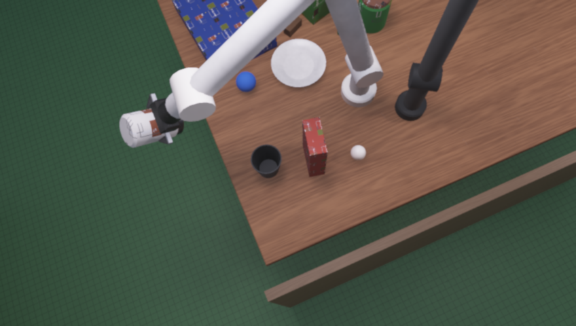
(1) Between the box near (314, 147) and the cup near (266, 160), which is nearer the lens?
Solution: box
(2) Any idea how far the plate near (298, 62) is from the box near (314, 147) (m)? Round it.
Solution: 0.4
(3) When you look at this photo, can you tell me which of the two, the spot at pixel (242, 302) or the block near (293, 27), is positioned farther away from the camera that took it?
Solution: spot at pixel (242, 302)
(4) checking depth order, the spot at pixel (117, 113) or the plate near (298, 62) nearer the camera?
Solution: plate near (298, 62)
(5) How far is the spot at pixel (358, 13) from me, looking through this camera (m)? Round it.
Solution: 0.9
(6) Between the spot at pixel (358, 244) and the spot at pixel (392, 138), which is at greater depth?
Solution: spot at pixel (358, 244)
(7) how far away is the spot at pixel (320, 96) from the camera in this shot
Answer in m. Round it.
Solution: 1.3
